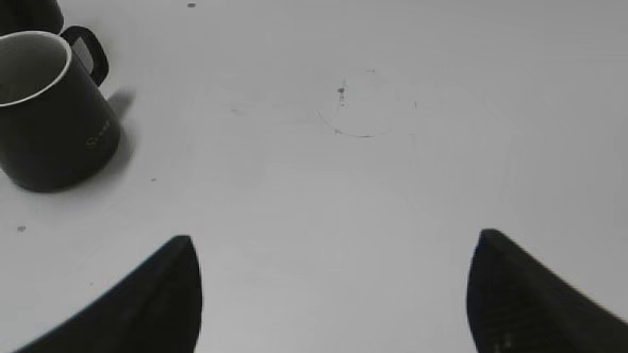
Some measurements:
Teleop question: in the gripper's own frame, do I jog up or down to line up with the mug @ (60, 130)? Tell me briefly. It's down.
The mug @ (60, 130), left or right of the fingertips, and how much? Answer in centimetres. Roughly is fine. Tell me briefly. Should be 19 cm to the left.
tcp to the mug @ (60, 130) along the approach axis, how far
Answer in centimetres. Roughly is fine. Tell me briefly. Something like 24 cm.
